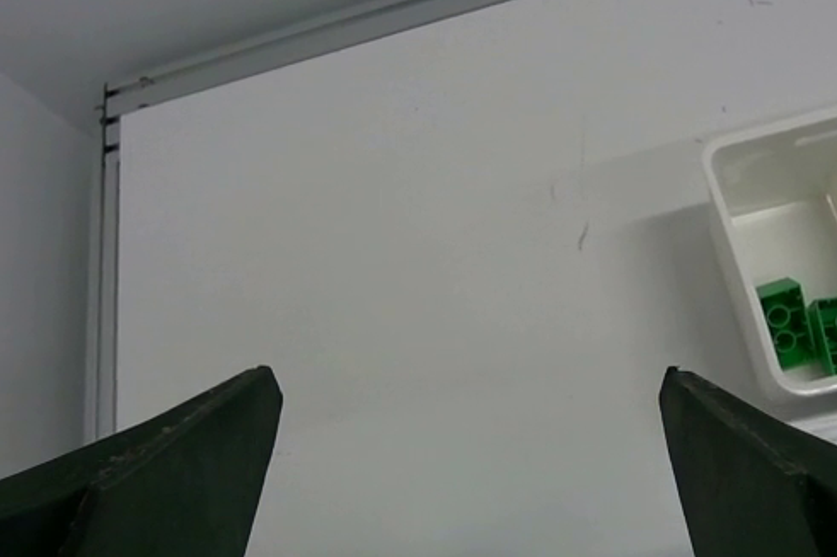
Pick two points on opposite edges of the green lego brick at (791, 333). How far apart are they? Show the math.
Actual size: about 5.0 cm
Edge pixels: (776, 282), (801, 363)
Size in pixels = sqrt((801 - 776)^2 + (363 - 282)^2) = 85 px
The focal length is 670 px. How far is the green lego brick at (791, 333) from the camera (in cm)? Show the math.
Depth = focal length * actual size / size in pixels = 670 * 5.0 / 85 = 39.4 cm
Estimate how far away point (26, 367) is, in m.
0.52
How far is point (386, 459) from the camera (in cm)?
42.6
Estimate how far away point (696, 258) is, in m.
0.43
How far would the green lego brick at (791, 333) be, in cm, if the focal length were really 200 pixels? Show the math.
Depth = focal length * actual size / size in pixels = 200 * 5.0 / 85 = 11.8 cm
